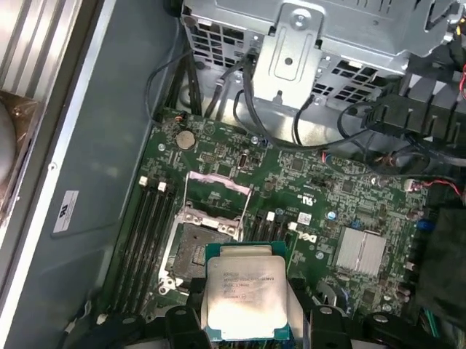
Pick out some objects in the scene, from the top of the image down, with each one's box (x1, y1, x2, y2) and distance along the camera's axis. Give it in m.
1. silver heat sink: [183, 0, 462, 109]; 0.236 m
2. black cable: [144, 49, 191, 127]; 0.276 m
3. black cable: [183, 53, 202, 116]; 0.326 m
4. black cable: [205, 55, 247, 119]; 0.331 m
5. black cable: [293, 94, 315, 145]; 0.315 m
6. black cable: [337, 102, 376, 153]; 0.300 m
7. green motherboard: [99, 110, 427, 320]; 0.297 m
8. black cable: [405, 134, 466, 167]; 0.223 m
9. black cable: [363, 134, 457, 184]; 0.303 m
10. black RAM slot: [111, 188, 151, 311]; 0.307 m
11. black RAM slot: [119, 191, 165, 313]; 0.306 m
12. black RAM slot: [129, 192, 175, 313]; 0.302 m
13. black RAM slot: [273, 215, 287, 241]; 0.301 m
14. metal CPU socket: [172, 224, 232, 281]; 0.304 m

